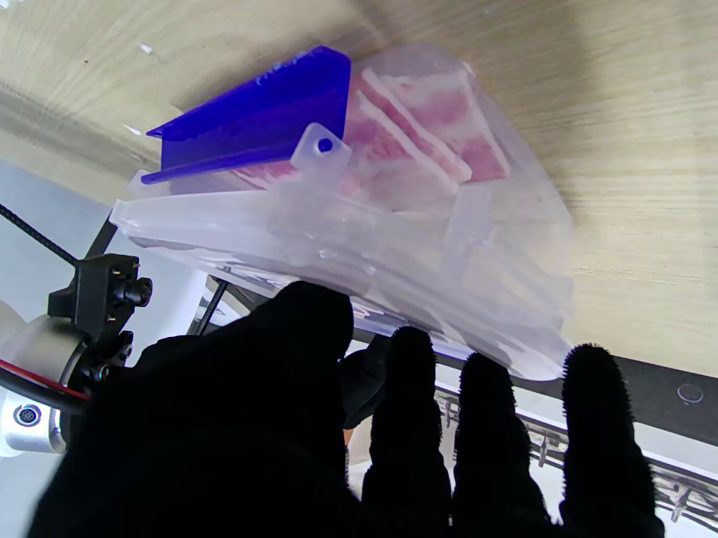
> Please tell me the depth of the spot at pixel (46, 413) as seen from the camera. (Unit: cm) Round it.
It's 23 centimeters away.
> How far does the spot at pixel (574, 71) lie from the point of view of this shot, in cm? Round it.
It's roughly 12 centimeters from the lens.
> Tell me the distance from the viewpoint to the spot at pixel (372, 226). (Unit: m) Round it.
Somewhere near 0.09 meters.
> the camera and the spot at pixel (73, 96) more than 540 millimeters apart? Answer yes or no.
no
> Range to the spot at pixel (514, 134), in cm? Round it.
Close to 15 centimeters.
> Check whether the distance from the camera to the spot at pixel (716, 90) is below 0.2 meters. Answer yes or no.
yes
